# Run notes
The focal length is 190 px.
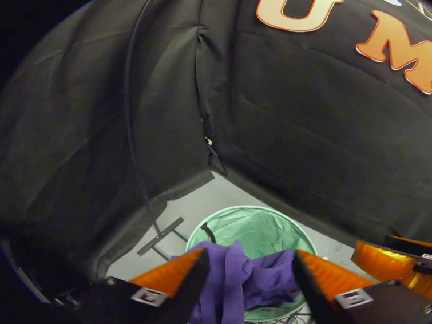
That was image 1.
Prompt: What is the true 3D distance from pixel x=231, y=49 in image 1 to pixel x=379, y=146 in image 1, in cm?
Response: 74.2

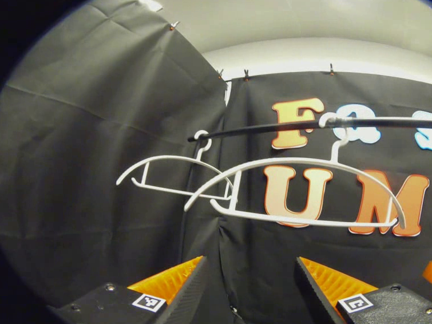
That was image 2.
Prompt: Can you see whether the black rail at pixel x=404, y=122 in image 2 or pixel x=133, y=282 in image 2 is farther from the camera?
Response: pixel x=133, y=282 in image 2

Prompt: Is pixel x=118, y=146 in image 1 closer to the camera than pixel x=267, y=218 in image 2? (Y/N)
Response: N

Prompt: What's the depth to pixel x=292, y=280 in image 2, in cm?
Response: 59.7

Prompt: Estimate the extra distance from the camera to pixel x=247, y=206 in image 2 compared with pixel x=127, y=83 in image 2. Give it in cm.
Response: 34.6

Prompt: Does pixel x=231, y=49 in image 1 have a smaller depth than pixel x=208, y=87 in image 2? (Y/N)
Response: Y

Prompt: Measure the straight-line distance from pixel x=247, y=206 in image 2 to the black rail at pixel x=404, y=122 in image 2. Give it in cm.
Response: 81.3

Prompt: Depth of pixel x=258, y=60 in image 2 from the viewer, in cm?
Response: 185.3

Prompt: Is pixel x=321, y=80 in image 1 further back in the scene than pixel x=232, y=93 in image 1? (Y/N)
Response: N

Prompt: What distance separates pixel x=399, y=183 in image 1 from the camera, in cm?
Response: 46.2

